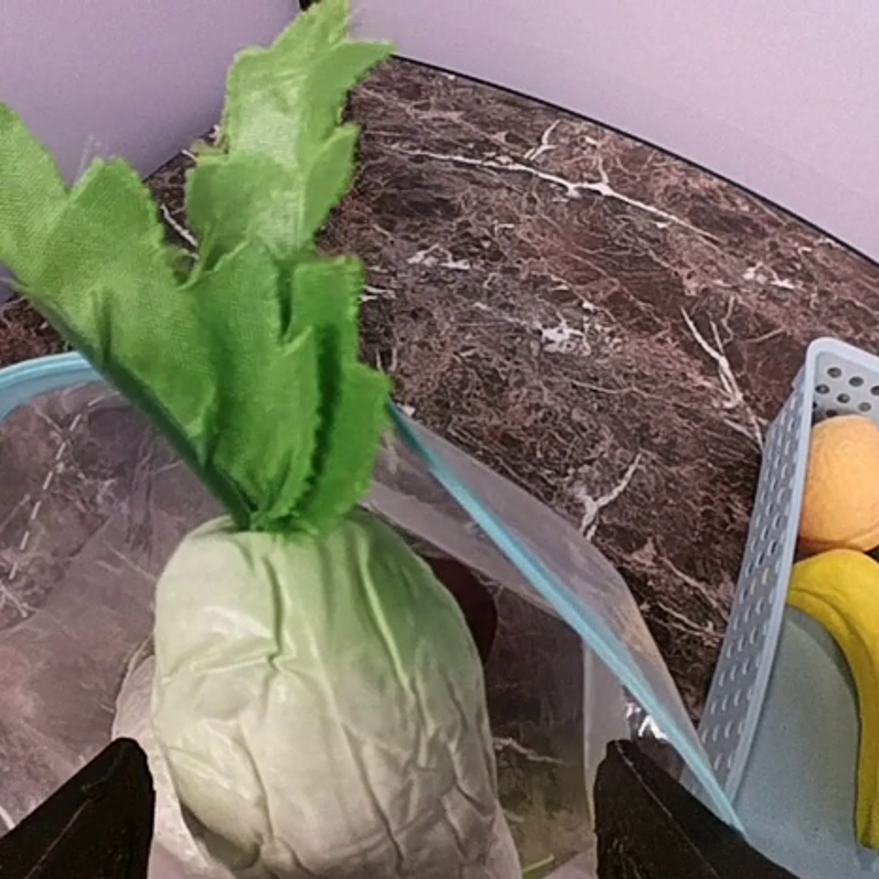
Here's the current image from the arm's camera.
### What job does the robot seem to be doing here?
It looks like it's putting the fake vegetable into the clear bag or taking it out.

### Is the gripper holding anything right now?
The jaws are open on either side of the pale green vegetable, and I can't tell whether they're touching it.

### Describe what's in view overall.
A fake leafy vegetable with a pale body and green leaves sits in the opening of a clear bag with a blue rim, between two dark gripper jaws. The bag is on a dark brown marble-patterned surface with white veins, with a pale purple wall behind. On the right is a light blue perforated basket holding a yellow banana and a round orange fruit.

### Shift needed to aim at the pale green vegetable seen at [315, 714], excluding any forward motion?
Left by 0.3 in; up by 1.1 in.

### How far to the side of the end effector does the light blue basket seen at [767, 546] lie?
Right by 7.5 in.

